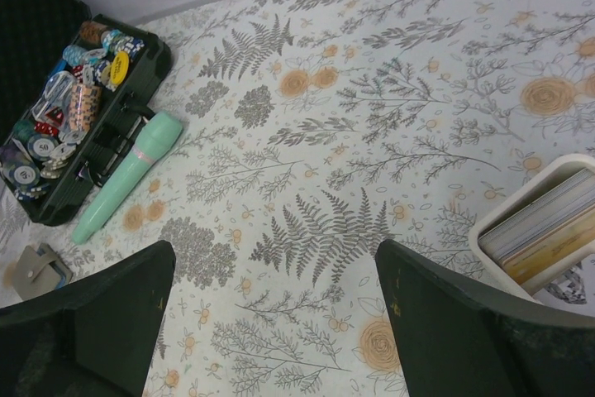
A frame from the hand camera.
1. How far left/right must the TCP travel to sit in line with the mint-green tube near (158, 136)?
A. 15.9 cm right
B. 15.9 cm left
B
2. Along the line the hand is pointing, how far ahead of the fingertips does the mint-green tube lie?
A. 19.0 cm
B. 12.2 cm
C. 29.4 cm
C
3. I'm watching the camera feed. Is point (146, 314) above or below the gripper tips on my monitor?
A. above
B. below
B
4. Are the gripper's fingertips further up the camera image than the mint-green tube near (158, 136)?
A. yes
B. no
B
